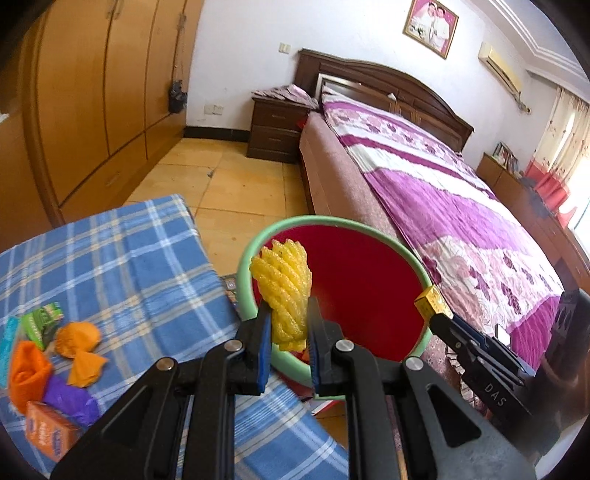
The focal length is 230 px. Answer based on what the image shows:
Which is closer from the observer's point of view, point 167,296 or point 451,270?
point 167,296

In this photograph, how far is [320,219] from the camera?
333 millimetres

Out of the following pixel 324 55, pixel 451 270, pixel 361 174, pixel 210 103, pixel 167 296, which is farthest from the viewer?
pixel 210 103

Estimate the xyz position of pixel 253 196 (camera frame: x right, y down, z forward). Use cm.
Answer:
(-23.8, -29.7, 136.7)

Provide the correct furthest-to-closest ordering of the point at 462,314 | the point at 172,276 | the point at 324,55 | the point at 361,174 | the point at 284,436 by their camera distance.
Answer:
the point at 324,55, the point at 361,174, the point at 462,314, the point at 172,276, the point at 284,436

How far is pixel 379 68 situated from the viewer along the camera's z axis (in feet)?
4.719

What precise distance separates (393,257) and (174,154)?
1.834 m

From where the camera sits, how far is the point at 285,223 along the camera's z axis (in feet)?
0.998

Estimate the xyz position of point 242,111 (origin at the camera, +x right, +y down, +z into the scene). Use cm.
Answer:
(-44.3, -118.3, 174.5)

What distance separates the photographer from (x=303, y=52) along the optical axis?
53.87 inches

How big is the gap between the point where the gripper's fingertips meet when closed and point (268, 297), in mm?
27

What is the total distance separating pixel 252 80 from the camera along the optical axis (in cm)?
154.5

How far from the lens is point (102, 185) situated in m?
0.762

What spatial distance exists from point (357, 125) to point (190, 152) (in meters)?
1.321

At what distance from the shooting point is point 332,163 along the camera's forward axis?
95.5 centimetres

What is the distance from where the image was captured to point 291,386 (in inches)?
7.57

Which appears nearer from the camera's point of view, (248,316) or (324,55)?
(248,316)

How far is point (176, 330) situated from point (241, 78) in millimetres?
2027

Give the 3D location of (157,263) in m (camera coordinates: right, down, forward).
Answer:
(-0.167, 0.024, 0.245)

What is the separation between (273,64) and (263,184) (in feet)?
3.627

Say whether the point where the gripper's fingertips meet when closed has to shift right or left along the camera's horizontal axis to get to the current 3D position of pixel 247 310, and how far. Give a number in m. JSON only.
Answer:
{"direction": "left", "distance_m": 0.041}

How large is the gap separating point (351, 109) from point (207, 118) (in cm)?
126.3

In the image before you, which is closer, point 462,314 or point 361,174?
point 462,314

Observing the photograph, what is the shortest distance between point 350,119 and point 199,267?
153.8 cm

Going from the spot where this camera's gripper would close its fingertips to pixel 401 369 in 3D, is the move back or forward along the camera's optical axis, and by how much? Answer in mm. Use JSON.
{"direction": "back", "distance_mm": 68}

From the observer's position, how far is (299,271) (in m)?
0.120

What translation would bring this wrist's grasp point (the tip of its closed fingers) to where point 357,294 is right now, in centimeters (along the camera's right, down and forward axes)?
(11.8, 5.5, 25.7)
